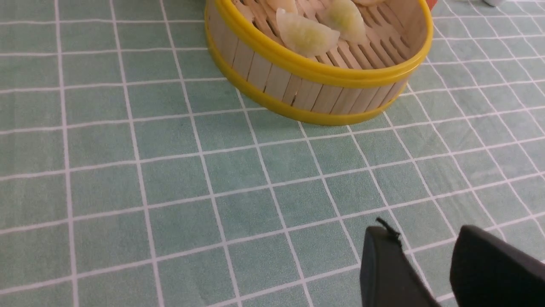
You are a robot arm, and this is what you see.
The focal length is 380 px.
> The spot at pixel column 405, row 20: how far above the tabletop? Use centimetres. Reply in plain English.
Measured up from the tabletop, the spot at pixel column 405, row 20 is at 5 cm.
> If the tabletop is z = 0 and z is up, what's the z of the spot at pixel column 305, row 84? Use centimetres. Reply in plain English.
Relative to the tabletop, the height of the spot at pixel column 305, row 84 is 5 cm.
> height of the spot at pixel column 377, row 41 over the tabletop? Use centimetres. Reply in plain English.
The spot at pixel column 377, row 41 is 3 cm above the tabletop.
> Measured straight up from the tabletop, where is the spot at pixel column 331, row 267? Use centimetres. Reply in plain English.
Measured up from the tabletop, the spot at pixel column 331, row 267 is at 0 cm.
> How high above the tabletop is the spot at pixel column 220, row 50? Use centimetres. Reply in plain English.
Relative to the tabletop, the height of the spot at pixel column 220, row 50 is 2 cm.
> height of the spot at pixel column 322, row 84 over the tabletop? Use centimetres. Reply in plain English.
Relative to the tabletop, the height of the spot at pixel column 322, row 84 is 5 cm.
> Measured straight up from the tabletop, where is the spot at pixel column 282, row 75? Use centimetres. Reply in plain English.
Relative to the tabletop, the height of the spot at pixel column 282, row 75 is 4 cm.
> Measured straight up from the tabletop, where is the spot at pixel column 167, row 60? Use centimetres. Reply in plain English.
The spot at pixel column 167, row 60 is 0 cm above the tabletop.
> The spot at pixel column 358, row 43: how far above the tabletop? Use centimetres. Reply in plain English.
Measured up from the tabletop, the spot at pixel column 358, row 43 is at 3 cm.
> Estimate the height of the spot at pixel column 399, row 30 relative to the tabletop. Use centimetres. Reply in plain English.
Measured up from the tabletop, the spot at pixel column 399, row 30 is at 4 cm.
